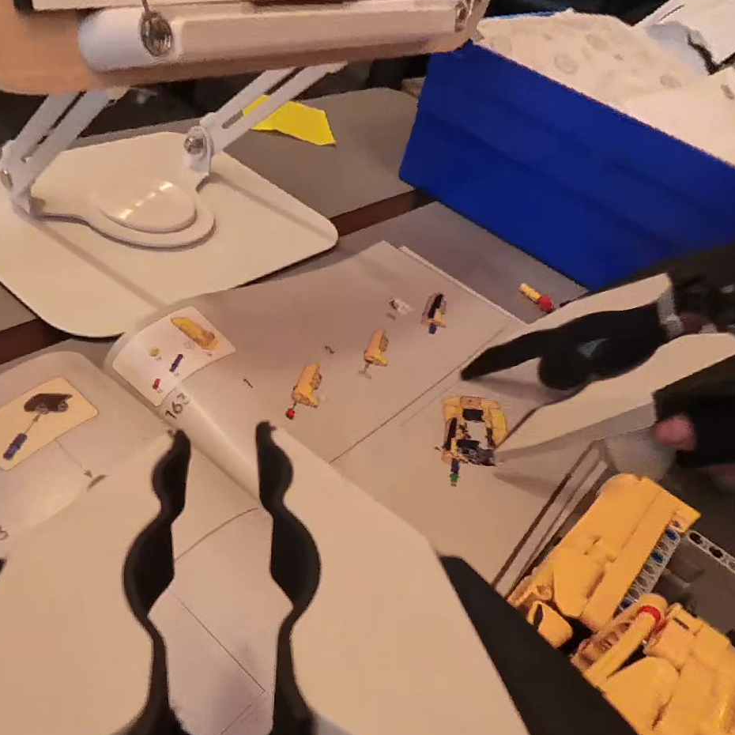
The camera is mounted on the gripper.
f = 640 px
Of the spot at pixel x=310, y=365 and the spot at pixel x=52, y=171, the more distant from the viewpoint is the spot at pixel x=52, y=171.
The estimated distance from the spot at pixel x=178, y=160 to the spot at pixel x=454, y=623 is 44.1 centimetres.
Between the spot at pixel x=178, y=160 and the spot at pixel x=234, y=532, the one more in the foreground is the spot at pixel x=234, y=532.
Seen from the camera, the spot at pixel x=125, y=201 lies at a depth of 38.8 centimetres.
The estimated depth of the spot at pixel x=454, y=623 from the camera is 8.3 centimetres.
The distance between the lens and the spot at pixel x=176, y=221 is 38.8 centimetres.
